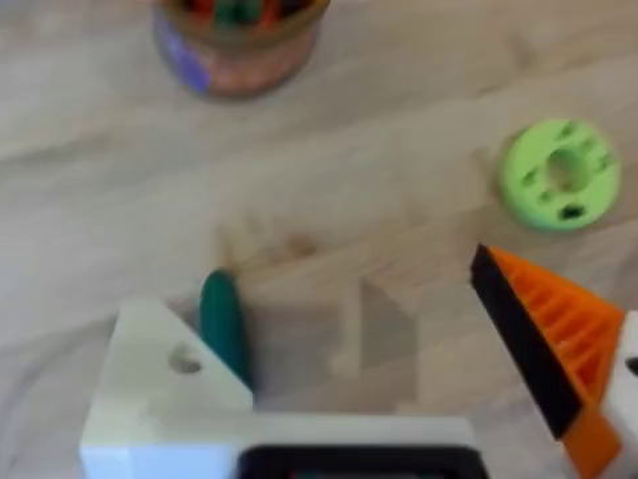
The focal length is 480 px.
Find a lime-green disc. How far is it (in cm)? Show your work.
Position in the image: (561, 172)
Edges: (501, 174), (620, 174)
Apparent size = 620 − 501 = 119 px
Real size ≈ 9.2 cm
Distance = focal length × real size ÷ apparent size = 480 × 9.2 ÷ 119 = 37.1 cm
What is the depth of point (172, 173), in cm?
39.1
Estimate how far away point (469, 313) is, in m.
0.384
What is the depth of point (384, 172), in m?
0.400
